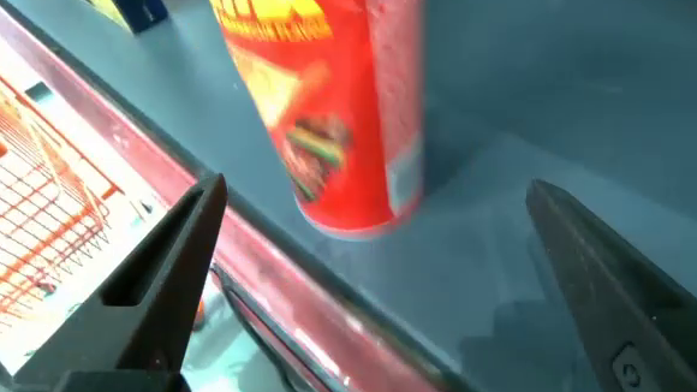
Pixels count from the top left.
How far from the camera would you say the point at 496,207 is, in inches? Roughly 7.9 in.
How far does the point at 529,55 sit from the point at 608,184, in inches? Roughly 4.0 in.
Which of the point at 408,132 and the point at 529,55 is at the front, depth-wise? The point at 408,132.
Distance from the point at 35,50 to the point at 408,132, in inches? Roughly 15.1 in.
Compare the depth of the point at 298,119 and the point at 608,184; which is closer to the camera? The point at 298,119.
Work out how far the point at 159,64 is from the point at 496,207. Measure in inches. Roughly 10.3 in.
I want to know how far the point at 35,50 is from the camera. Measure in inches. Roughly 14.0 in.
How far back from the lens is the point at 159,64, in inches? Roughly 11.7 in.
